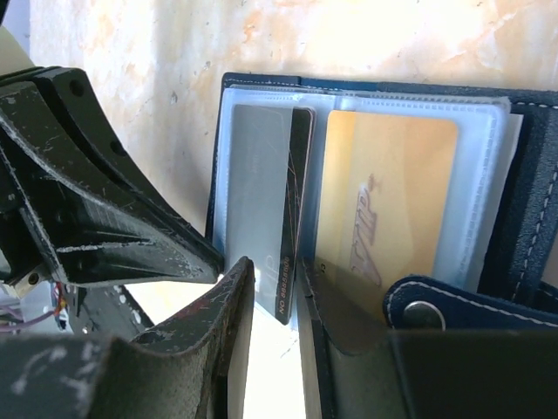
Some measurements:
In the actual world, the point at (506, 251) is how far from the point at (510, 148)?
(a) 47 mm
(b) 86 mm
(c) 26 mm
c
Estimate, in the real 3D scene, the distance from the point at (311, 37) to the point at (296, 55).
10 mm
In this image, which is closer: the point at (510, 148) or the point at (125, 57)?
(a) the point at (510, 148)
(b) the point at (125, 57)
a
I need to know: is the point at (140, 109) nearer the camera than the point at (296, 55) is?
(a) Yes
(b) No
b
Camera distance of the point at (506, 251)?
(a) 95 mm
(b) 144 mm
a
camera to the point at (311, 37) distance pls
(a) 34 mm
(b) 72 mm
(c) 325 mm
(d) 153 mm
d
